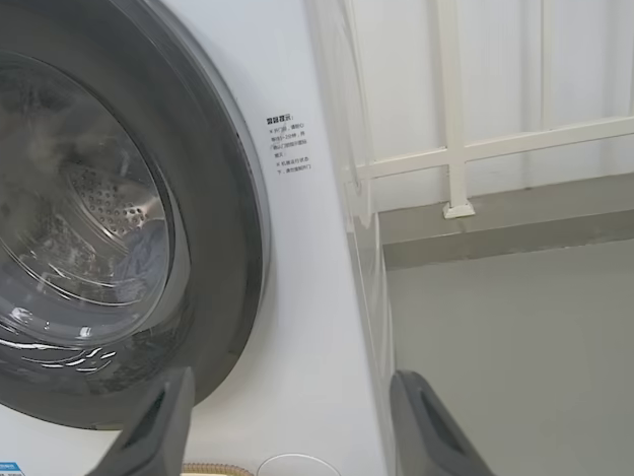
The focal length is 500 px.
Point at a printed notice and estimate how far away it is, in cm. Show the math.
Pixel: (288, 141)
Endpoints: (283, 114), (294, 171)
Size in pixels = √((294 − 283)² + (171 − 114)²) = 58 px
Physical size ≈ 4.5 cm
Depth = focal length × physical size / size in pixels = 500 × 4.5 / 58 = 38.8 cm
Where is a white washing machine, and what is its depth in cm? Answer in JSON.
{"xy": [49, 121], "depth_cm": 43.5}
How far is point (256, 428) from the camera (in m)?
0.55
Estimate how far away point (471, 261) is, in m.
1.15
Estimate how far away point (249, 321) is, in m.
0.43
